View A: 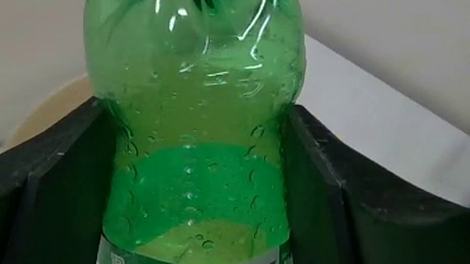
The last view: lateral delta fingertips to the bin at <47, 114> Best guess: 11.8 centimetres left.
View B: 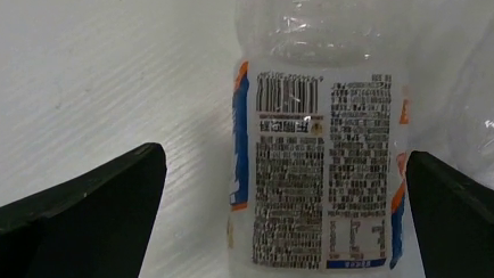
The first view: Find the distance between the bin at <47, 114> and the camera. Its depth is about 35.6 centimetres.
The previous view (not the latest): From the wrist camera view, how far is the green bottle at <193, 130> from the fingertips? 2.6 centimetres in a straight line.
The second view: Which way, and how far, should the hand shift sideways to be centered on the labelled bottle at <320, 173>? Close to 1.2 centimetres right.
